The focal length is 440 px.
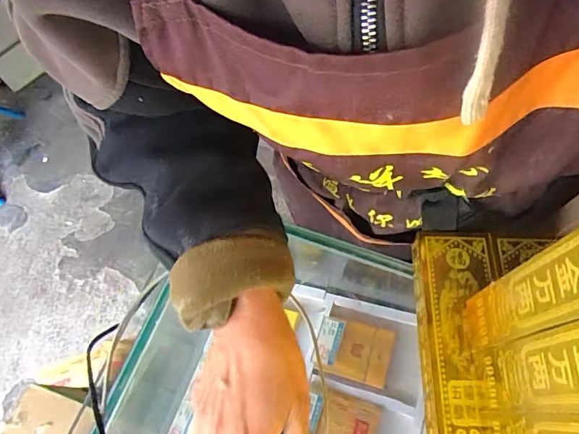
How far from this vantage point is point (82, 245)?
1.341m

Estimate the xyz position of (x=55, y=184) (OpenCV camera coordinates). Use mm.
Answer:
(-755, -111, 1458)

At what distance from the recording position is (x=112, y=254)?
1.320 meters

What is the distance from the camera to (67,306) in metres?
1.265

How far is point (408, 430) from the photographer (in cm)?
47.6

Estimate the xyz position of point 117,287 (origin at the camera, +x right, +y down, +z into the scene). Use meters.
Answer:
(-0.481, 0.195, 1.273)

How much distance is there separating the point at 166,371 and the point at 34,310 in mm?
883

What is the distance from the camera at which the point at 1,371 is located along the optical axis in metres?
1.204

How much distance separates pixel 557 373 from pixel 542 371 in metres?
0.015

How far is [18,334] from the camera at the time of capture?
123.9 centimetres

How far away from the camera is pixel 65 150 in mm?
1474

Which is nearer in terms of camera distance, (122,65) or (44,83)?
(122,65)

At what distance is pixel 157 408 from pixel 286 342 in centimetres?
32.0

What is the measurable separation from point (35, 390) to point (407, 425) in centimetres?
48.0

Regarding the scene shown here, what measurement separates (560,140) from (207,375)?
287mm

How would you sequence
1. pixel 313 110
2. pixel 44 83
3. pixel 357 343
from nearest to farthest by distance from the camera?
pixel 313 110, pixel 357 343, pixel 44 83

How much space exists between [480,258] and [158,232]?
276mm

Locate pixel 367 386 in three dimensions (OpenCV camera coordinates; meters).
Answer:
(0.090, 0.191, 0.502)

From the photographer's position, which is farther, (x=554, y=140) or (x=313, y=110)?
(x=554, y=140)

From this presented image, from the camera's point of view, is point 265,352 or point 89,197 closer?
point 265,352

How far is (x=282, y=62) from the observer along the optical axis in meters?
0.193

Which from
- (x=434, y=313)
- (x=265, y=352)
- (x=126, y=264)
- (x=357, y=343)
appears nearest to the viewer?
(x=265, y=352)

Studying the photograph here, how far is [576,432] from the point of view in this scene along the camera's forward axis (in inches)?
8.62
